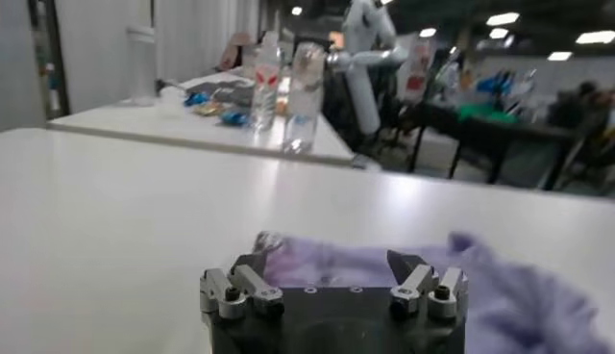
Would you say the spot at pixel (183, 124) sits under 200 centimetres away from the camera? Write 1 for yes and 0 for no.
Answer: 1
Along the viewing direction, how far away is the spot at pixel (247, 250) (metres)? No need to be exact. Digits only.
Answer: 0.32
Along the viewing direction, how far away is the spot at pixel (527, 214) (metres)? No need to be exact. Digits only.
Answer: 0.54
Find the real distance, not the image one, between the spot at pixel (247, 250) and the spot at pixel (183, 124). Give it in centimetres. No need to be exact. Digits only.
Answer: 53
